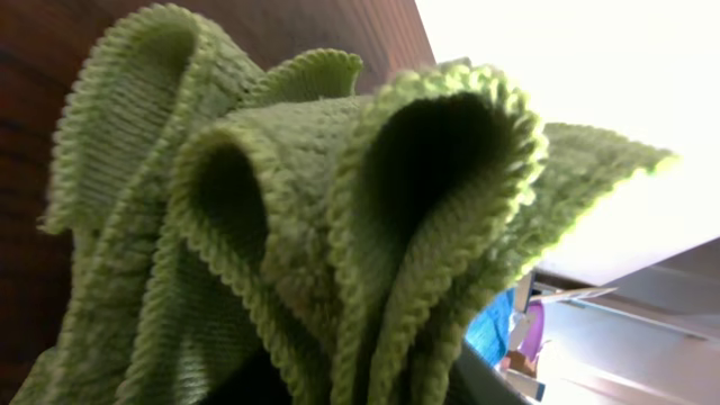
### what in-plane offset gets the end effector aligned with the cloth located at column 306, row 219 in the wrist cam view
left: 1 cm and up: 5 cm

